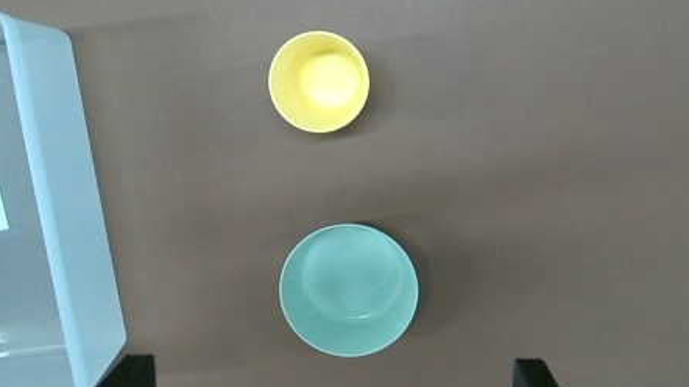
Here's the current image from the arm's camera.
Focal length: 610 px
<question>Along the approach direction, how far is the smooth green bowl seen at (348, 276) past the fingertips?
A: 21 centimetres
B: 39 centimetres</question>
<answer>B</answer>
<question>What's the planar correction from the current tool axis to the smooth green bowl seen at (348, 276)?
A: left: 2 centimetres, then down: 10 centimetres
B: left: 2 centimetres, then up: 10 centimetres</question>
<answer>A</answer>
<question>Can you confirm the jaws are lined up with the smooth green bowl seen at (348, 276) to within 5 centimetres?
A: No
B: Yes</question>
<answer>A</answer>
